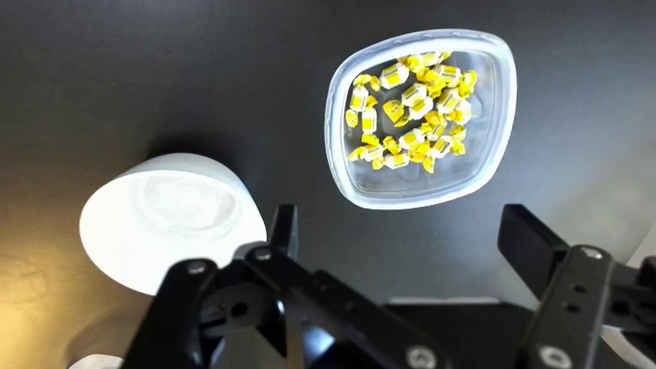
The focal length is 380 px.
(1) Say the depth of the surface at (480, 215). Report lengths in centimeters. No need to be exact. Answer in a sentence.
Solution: From where the picture was taken, the surface at (480, 215) is about 50 centimeters away.
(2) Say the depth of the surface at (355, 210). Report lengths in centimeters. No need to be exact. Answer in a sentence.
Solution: From where the picture was taken, the surface at (355, 210) is about 46 centimeters away.
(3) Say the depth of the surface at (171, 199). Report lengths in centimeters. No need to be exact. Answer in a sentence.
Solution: From where the picture was taken, the surface at (171, 199) is about 41 centimeters away.
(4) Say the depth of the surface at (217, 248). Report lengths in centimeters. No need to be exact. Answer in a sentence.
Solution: From where the picture was taken, the surface at (217, 248) is about 43 centimeters away.
